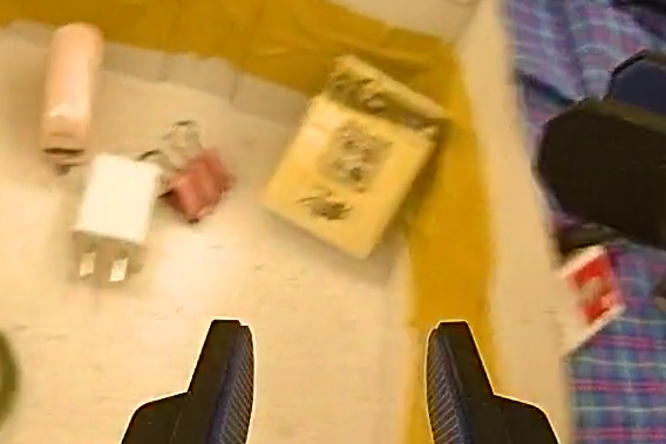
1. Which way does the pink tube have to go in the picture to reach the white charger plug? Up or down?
Down.
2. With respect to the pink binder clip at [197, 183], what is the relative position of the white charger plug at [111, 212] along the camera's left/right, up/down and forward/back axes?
Left by 29 millimetres, then down by 11 millimetres, then back by 36 millimetres.
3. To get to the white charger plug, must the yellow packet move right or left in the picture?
Left.
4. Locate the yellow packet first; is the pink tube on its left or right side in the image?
Left.
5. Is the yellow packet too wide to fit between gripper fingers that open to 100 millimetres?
No.
